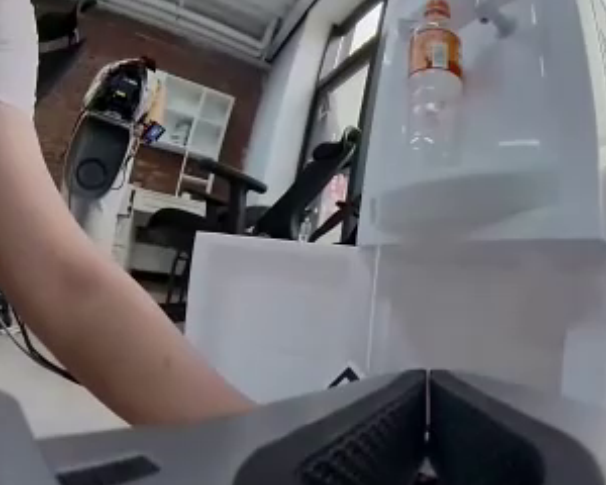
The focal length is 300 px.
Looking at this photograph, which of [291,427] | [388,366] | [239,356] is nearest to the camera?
[291,427]

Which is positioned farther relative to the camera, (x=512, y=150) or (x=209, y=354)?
(x=209, y=354)

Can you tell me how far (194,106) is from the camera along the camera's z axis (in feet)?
9.82

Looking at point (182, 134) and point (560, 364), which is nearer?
point (560, 364)

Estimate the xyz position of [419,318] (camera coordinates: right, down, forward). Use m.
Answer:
(0.129, 0.091, 0.336)

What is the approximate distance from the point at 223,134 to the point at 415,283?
3.08 m

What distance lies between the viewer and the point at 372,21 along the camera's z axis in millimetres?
2001

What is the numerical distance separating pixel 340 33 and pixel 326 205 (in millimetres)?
1725

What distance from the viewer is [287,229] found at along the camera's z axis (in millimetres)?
1298

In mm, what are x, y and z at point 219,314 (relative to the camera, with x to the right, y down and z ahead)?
(-132, 110, 506)

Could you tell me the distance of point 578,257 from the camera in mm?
167

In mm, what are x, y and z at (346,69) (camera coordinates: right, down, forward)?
(250, -1299, 2133)

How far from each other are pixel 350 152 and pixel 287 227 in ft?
1.38

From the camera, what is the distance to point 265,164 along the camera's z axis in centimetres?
245.1

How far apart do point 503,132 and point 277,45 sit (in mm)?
3602

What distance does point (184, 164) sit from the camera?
9.901 ft

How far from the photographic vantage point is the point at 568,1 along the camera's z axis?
0.479ft

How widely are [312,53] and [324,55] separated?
0.12 m

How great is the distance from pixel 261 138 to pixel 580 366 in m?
2.88

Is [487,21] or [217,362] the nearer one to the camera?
[487,21]

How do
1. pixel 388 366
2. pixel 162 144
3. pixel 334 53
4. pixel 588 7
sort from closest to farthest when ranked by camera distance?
pixel 588 7 < pixel 388 366 < pixel 334 53 < pixel 162 144

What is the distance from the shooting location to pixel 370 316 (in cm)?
39.8

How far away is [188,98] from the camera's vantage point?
117.12 inches
